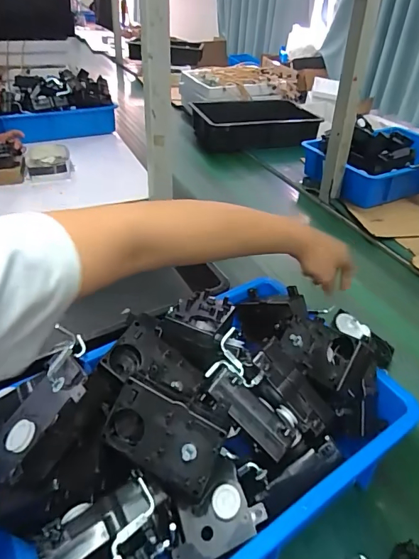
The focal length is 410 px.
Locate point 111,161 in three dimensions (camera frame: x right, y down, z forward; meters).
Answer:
(-0.337, -0.414, 1.381)

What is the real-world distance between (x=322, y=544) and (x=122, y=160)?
1.238 metres

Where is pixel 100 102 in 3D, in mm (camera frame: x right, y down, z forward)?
(-356, -584, 1284)

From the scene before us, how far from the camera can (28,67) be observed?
5.530 ft

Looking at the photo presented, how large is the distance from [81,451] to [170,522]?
0.319ft

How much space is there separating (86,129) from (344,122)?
870 millimetres

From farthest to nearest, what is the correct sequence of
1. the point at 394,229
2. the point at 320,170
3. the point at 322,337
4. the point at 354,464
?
the point at 320,170 → the point at 394,229 → the point at 322,337 → the point at 354,464

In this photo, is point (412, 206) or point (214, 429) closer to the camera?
point (214, 429)

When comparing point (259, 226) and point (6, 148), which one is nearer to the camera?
point (259, 226)

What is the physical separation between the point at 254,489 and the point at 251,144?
1186 mm

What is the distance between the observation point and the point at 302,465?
1.418 feet

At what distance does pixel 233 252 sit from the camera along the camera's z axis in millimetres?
485

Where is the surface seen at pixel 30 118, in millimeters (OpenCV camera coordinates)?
(-552, -504, 1234)

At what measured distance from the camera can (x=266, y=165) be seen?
1.218 m

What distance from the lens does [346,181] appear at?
972 millimetres

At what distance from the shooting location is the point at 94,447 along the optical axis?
39.4 centimetres

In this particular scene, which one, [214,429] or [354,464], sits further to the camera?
[354,464]

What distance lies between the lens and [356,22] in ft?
2.856

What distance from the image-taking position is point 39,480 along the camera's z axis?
15.50 inches

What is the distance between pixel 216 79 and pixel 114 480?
1419 mm

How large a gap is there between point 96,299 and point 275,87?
1.249 meters

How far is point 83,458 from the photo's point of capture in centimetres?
39.4

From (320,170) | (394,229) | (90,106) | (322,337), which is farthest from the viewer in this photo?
(90,106)
